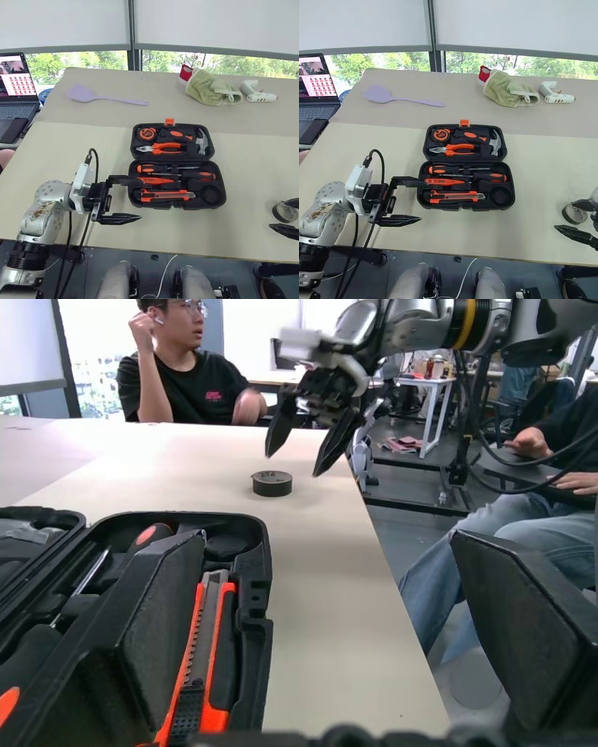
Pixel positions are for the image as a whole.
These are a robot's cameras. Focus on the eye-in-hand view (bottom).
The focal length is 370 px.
For the spot at x=193, y=360 and the knife at x=201, y=662, which is farther from the camera? It would be the spot at x=193, y=360.
For the person at x=181, y=365 and the spot at x=71, y=597, which is farther from the camera? It would be the person at x=181, y=365.
For the spot at x=170, y=503 and the spot at x=387, y=573, which is farther from the camera? It would be the spot at x=170, y=503.
